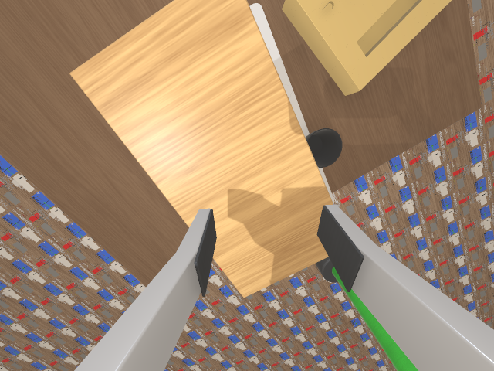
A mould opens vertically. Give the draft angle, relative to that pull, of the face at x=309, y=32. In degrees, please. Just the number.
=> 0
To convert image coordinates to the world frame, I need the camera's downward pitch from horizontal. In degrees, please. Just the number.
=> 72
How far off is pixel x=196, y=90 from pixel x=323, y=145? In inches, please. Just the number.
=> 12.4
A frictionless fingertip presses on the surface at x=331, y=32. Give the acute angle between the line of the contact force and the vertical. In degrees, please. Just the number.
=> 0
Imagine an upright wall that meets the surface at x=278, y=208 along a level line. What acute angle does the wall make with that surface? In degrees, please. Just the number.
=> 90
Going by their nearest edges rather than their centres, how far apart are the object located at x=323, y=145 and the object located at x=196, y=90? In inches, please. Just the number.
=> 2.1
